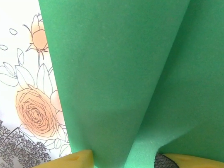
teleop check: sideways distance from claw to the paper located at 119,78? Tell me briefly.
Looks like 5 millimetres left.

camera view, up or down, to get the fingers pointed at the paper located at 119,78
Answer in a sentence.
I'd say up.

